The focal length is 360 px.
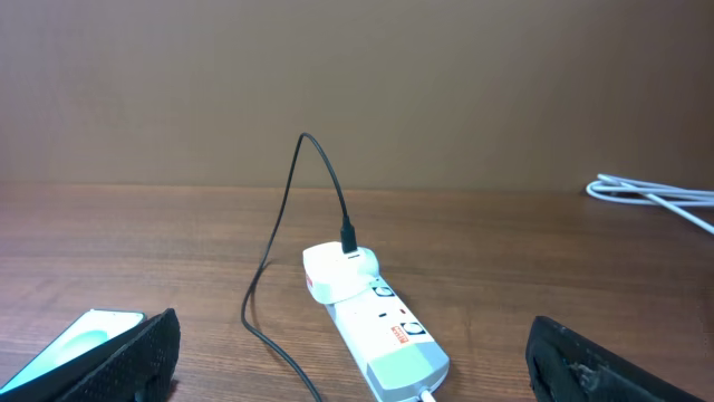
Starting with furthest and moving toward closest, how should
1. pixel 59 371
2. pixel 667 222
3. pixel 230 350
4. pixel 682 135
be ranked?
1. pixel 682 135
2. pixel 667 222
3. pixel 230 350
4. pixel 59 371

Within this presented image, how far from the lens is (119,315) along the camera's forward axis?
1.173ft

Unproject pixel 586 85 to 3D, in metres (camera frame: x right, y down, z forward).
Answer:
(0.351, -0.173, 0.542)

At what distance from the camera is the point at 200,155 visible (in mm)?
662

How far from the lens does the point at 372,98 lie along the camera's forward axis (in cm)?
58.6

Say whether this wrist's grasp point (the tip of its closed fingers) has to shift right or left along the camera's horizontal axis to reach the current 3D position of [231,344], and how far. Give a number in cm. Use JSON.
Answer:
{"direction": "left", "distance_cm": 11.2}

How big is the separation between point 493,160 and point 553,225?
0.147 meters

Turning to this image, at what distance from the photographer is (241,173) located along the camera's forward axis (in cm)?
66.9

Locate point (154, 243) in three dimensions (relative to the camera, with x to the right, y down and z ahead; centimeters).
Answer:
(-27.5, 6.1, 49.7)

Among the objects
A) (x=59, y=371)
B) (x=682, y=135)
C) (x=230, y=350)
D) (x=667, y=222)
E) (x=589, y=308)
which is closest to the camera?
(x=59, y=371)

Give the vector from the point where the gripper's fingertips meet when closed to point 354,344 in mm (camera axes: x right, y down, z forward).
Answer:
(1, 88, 213)

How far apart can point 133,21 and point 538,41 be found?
2.048 feet

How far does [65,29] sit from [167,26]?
0.180m

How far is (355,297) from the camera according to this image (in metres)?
0.343

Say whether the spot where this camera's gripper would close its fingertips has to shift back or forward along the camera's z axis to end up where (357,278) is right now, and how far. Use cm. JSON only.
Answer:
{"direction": "forward", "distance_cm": 24.8}

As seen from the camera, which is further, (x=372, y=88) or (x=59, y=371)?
(x=372, y=88)

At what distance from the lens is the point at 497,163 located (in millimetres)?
612

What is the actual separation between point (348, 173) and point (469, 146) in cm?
21.0

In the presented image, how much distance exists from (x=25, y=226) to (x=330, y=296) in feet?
1.760

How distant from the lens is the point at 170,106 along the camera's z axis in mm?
627

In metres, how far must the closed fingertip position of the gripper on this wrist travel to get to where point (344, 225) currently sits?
0.257

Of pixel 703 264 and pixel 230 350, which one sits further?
pixel 703 264

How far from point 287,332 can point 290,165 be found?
36.4 centimetres

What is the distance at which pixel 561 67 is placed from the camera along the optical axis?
0.535 metres

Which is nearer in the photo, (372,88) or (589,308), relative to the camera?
(589,308)

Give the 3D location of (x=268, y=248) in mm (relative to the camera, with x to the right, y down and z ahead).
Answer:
(-113, 64, 480)

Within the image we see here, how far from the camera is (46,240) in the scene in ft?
1.686
